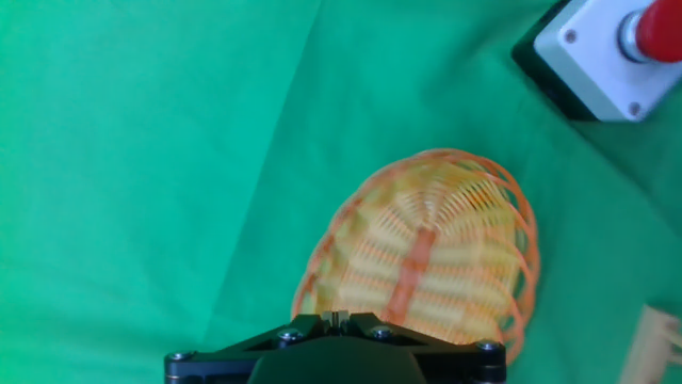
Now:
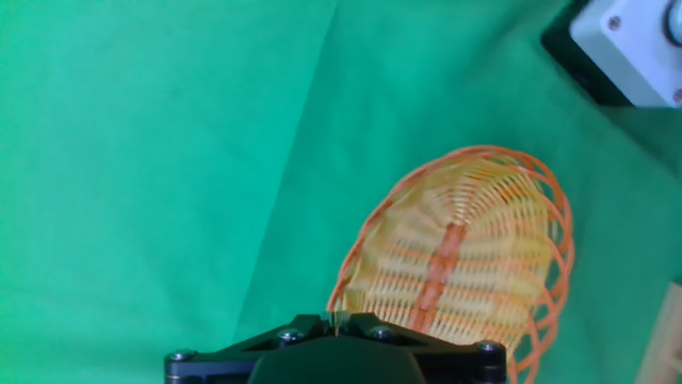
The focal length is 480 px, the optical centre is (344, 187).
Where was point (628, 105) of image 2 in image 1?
[594, 119]
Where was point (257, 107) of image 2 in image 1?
[240, 107]
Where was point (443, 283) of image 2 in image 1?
[414, 286]
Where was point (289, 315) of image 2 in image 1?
[264, 307]
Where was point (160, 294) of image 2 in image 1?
[139, 281]
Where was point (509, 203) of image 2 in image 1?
[478, 210]
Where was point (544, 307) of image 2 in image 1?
[510, 318]
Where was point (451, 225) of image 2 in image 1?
[422, 229]
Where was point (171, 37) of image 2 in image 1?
[164, 40]
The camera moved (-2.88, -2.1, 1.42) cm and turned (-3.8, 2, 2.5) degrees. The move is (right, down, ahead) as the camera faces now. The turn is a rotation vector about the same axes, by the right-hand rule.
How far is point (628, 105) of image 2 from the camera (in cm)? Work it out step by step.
Same point in image 1: (594, 119)
Lens distortion: small
Corrected for the turn = (594, 119) rotated by (3.8, -2, -2.5) degrees = (572, 77)
Parallax in x = 572 − 628 = -56 px
Pixels from centre = 572 − 344 = 228 px
Depth = (focal length × move right − pixels from centre × move ahead) / parallax = (480 × (-2.88) − 228 × 1.42) / (-56) = (-1382.4 − 323.76) / (-56) = -1706.16 / (-56) = 30.5 cm
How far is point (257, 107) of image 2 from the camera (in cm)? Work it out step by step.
Same point in image 1: (240, 107)
Lens distortion: small
Corrected for the turn = (240, 107) rotated by (3.8, -2, -2.5) degrees = (217, 78)
Parallax in x = 217 − 257 = -40 px
Pixels from centre = 217 − 344 = -127 px
Depth = (focal length × move right − pixels from centre × move ahead) / parallax = (480 × (-2.88) − (-127) × 1.42) / (-40) = (-1382.4 − (-180.34)) / (-40) = -1202.06 / (-40) = 30.1 cm
